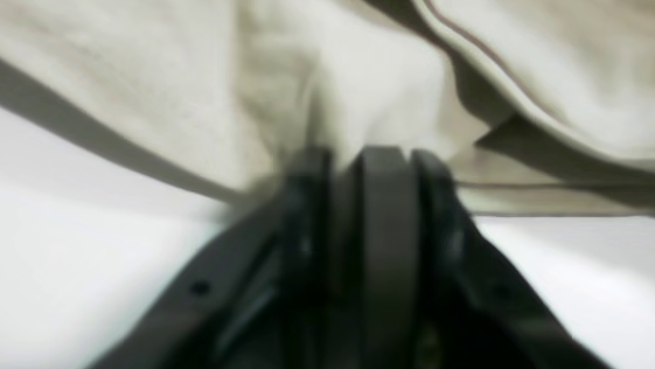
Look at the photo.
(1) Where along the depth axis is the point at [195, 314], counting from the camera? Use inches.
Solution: 3.0
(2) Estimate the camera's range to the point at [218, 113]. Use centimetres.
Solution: 12.6
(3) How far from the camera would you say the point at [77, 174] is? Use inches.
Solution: 5.1
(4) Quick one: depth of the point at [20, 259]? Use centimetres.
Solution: 12.3
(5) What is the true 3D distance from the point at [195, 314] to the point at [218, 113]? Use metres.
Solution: 0.057
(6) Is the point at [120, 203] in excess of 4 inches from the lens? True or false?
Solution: true
